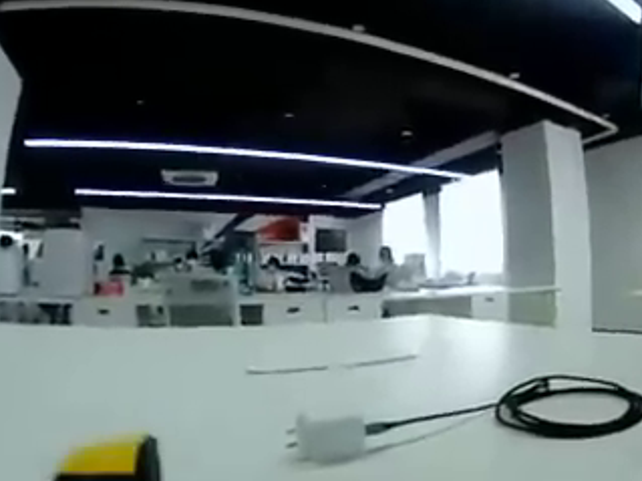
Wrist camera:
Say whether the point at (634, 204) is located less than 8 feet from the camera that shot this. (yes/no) No
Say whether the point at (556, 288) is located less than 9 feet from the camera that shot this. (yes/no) No
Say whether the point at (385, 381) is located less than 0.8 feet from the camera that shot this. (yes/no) No
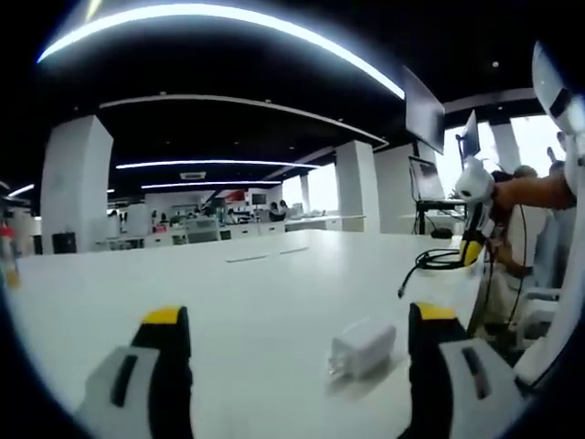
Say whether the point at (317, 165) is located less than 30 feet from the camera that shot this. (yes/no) Yes
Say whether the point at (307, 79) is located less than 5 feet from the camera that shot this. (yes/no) No
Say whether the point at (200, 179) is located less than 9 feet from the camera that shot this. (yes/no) No
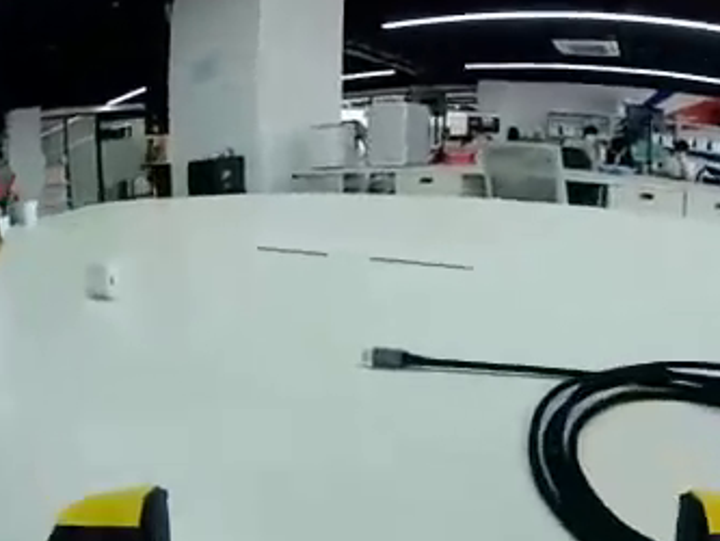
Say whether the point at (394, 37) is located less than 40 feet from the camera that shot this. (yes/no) Yes
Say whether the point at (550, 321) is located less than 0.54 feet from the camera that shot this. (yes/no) No
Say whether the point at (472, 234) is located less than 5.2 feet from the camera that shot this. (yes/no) Yes
